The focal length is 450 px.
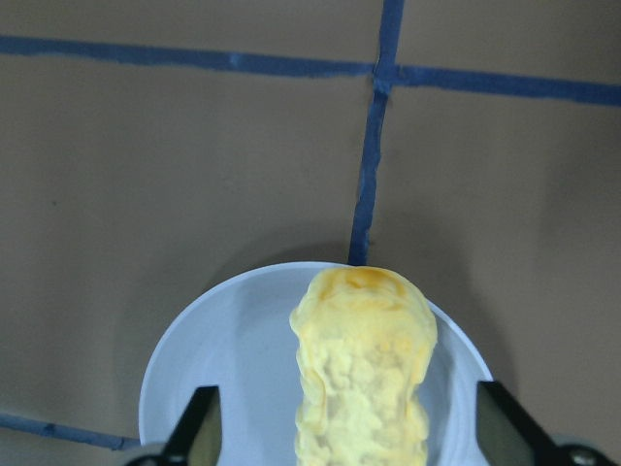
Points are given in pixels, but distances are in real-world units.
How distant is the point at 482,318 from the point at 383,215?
0.079 metres

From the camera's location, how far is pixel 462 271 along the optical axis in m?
0.243

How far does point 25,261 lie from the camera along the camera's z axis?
27.5cm

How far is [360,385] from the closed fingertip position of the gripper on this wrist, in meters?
0.038

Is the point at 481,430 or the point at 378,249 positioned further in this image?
the point at 378,249

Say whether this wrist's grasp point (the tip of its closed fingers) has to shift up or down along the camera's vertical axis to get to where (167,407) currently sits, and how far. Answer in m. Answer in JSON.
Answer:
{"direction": "down", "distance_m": 0.046}

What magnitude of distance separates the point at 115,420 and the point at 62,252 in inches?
4.44

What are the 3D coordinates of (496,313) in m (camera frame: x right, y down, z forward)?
(0.100, 0.043, 0.245)

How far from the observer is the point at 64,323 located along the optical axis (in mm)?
280

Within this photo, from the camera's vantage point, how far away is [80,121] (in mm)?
254

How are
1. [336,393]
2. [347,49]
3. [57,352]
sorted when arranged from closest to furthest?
[336,393]
[347,49]
[57,352]

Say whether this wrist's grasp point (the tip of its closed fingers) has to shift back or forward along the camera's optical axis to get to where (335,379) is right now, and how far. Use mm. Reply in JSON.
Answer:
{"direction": "forward", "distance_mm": 36}

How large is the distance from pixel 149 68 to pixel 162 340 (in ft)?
0.484

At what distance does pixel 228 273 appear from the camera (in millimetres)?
260

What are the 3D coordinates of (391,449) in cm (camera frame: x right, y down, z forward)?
(3.6, 10.0, 20.7)

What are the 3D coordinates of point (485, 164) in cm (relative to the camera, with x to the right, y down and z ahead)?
(8.9, -3.5, 23.1)

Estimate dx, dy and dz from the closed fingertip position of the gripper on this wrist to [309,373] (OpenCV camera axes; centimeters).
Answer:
(-1.3, 0.4, 3.9)

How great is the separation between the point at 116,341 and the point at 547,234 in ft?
0.836

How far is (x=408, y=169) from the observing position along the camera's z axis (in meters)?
0.237

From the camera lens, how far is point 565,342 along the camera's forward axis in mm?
243

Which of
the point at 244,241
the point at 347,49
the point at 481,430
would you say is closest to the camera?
the point at 481,430

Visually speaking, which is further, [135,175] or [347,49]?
[135,175]

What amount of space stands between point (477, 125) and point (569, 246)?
0.079m

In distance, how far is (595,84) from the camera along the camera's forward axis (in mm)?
218

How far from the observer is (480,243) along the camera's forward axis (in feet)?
0.783

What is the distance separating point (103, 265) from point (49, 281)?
1.49 inches

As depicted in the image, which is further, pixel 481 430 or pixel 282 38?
pixel 282 38
